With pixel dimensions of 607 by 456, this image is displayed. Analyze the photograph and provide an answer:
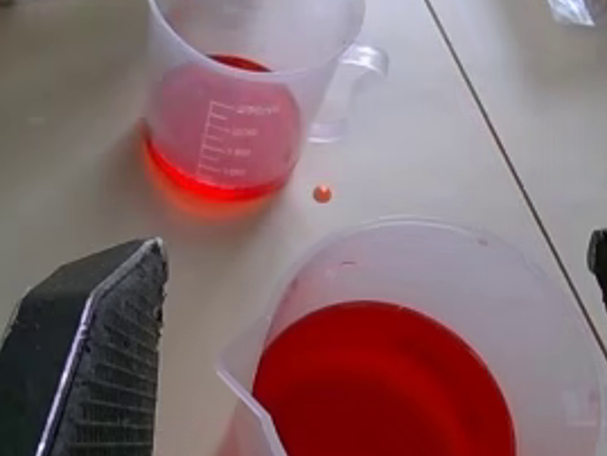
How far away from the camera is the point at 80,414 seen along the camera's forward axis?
6.9cm

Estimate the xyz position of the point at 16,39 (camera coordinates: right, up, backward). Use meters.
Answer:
(-0.120, 0.078, -0.372)

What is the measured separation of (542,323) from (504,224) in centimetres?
12.6

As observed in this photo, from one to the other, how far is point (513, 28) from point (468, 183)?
0.099 m

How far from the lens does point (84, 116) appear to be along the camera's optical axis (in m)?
0.363

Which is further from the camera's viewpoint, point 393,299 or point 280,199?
point 280,199

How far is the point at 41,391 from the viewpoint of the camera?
6.7cm

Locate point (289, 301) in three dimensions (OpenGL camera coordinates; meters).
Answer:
(-0.004, -0.020, -0.248)

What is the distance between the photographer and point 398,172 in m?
0.386

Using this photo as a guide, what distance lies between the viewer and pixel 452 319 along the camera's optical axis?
28.2cm

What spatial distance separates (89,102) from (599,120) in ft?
0.771

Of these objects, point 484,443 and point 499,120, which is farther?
point 499,120

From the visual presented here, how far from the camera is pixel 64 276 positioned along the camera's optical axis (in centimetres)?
8.4

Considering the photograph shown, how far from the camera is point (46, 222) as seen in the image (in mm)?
339

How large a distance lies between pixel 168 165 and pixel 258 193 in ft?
0.124

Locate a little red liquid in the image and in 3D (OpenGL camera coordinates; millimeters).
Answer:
(224,156), at (-29, 26, -332)

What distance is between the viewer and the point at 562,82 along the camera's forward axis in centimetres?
43.1
